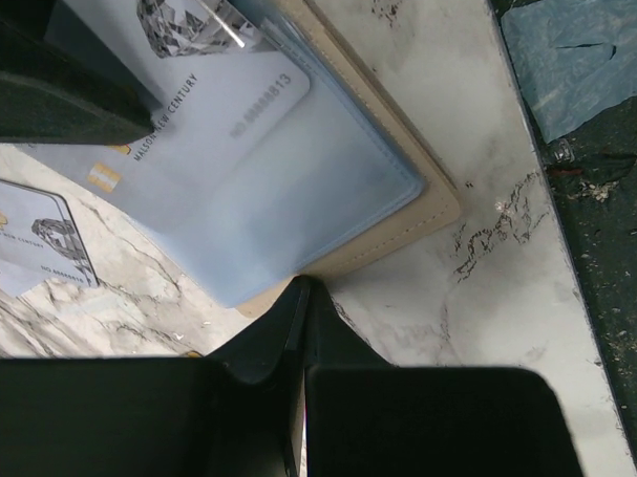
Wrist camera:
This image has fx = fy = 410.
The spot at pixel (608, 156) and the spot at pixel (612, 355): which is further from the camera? spot at pixel (612, 355)
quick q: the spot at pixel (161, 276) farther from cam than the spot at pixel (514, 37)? yes
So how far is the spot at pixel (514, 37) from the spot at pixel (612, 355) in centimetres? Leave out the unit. 12.1
